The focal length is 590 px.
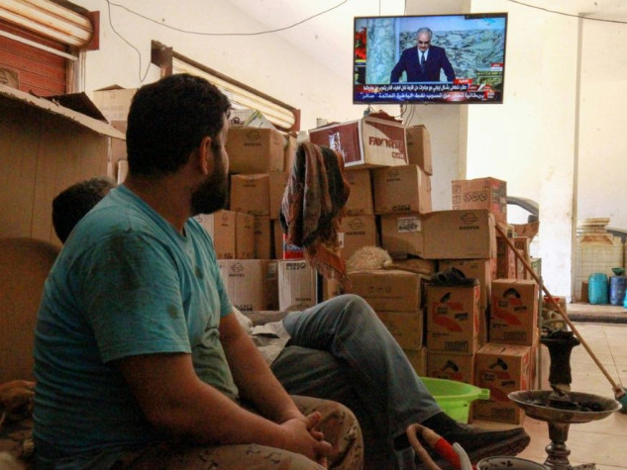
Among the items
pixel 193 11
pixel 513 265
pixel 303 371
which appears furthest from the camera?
pixel 193 11

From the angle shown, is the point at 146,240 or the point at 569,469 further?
the point at 569,469

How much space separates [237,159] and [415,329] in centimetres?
142

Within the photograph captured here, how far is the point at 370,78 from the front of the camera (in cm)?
434

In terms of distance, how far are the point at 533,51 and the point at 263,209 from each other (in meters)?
5.68

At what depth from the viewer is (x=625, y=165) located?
8.40 metres

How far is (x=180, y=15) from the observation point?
190 inches

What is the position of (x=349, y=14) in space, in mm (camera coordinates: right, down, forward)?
(370, -2300, 6131)

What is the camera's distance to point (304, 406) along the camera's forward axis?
4.36ft

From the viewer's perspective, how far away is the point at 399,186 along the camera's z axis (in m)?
3.09

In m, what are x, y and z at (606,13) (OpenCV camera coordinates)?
(3.24, -2.45, 6.59)

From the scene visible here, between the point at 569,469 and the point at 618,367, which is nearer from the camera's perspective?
the point at 569,469

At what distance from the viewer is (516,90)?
8595 mm

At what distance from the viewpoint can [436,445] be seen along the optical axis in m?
1.39

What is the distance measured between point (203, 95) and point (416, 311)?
196 centimetres

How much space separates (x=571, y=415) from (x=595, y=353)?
131 inches

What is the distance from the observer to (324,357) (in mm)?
1673

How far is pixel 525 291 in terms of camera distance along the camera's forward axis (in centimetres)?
304

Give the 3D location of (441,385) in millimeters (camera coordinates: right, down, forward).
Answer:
(471, 555, 2187)

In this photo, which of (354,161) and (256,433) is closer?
(256,433)

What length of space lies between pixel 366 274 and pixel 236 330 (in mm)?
1609

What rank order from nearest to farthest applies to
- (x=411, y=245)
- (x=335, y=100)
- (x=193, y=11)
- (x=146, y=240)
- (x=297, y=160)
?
(x=146, y=240) < (x=297, y=160) < (x=411, y=245) < (x=193, y=11) < (x=335, y=100)

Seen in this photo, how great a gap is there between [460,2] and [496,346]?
108 inches
